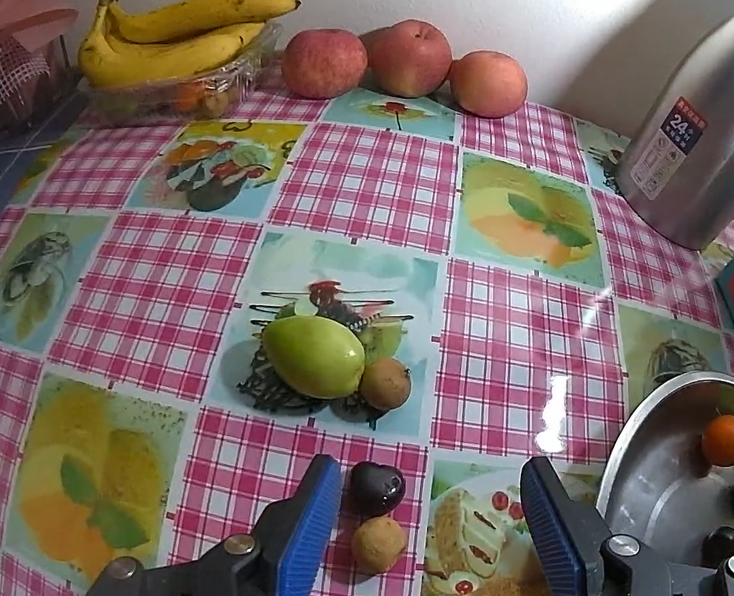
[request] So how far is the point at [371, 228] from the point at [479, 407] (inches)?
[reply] 5.3 in
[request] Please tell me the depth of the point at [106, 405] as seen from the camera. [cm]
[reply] 20.4 cm
